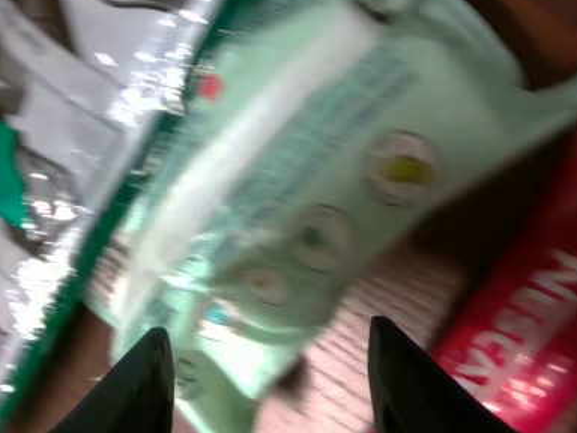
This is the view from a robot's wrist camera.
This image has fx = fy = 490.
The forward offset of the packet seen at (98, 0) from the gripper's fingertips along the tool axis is 4 cm.
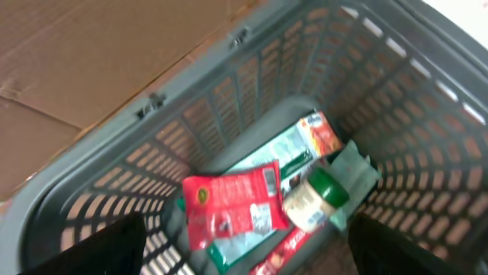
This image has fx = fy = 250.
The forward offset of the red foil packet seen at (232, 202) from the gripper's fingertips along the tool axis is 24 cm.
